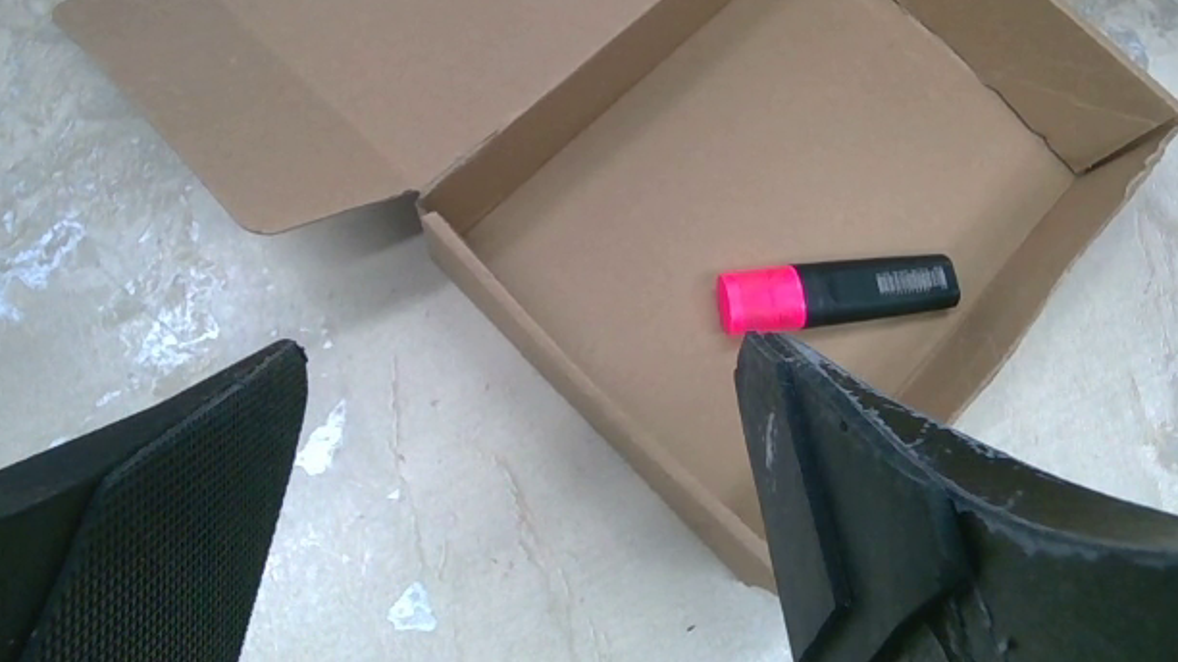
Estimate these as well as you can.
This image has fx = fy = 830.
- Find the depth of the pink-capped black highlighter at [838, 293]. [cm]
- The pink-capped black highlighter at [838, 293] sits about 34.3 cm away.
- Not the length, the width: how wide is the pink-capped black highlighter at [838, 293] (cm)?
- Best guess: 2.6 cm.
